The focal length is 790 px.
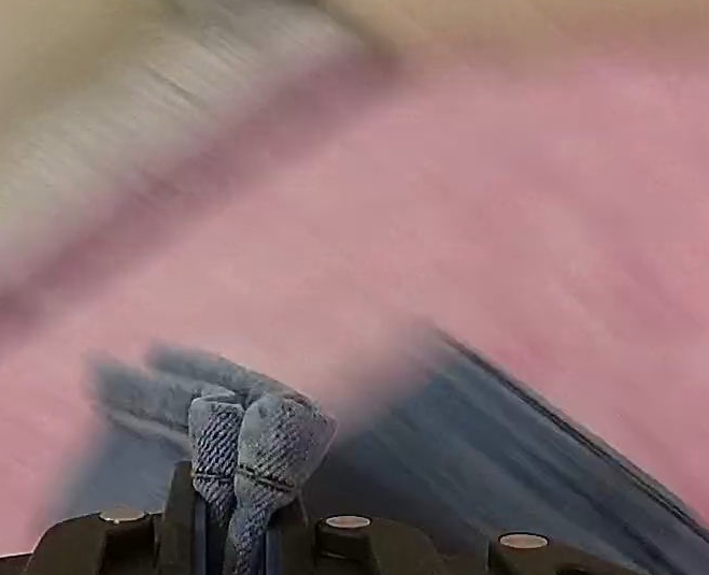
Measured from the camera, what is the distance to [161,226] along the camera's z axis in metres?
0.871

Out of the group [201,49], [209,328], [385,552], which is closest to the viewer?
[385,552]

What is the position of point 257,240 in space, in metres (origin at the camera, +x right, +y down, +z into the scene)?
(-0.082, -0.040, 0.676)

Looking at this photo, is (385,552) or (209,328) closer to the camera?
(385,552)

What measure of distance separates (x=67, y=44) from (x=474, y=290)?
5.871 feet

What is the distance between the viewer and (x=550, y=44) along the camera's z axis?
733mm

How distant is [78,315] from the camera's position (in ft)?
2.470

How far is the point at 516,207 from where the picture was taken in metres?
0.481

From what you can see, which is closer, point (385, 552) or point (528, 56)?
point (385, 552)

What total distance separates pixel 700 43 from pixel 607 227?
0.799 feet

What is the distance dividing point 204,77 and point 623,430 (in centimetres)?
72.9

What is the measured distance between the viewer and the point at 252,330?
1.714 feet

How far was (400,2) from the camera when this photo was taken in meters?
0.874

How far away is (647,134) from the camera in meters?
0.468

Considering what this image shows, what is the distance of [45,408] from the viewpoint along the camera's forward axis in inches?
22.84

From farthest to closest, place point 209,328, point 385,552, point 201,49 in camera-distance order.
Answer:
point 201,49
point 209,328
point 385,552

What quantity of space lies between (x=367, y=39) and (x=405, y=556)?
34.17 inches

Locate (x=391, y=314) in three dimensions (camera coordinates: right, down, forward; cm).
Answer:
(2.1, 1.5, 44.9)

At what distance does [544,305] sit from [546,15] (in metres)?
0.451

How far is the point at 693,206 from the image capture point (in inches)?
14.51

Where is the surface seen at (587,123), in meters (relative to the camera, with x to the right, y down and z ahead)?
(0.163, -0.113, 0.533)

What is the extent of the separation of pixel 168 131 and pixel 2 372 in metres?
0.323
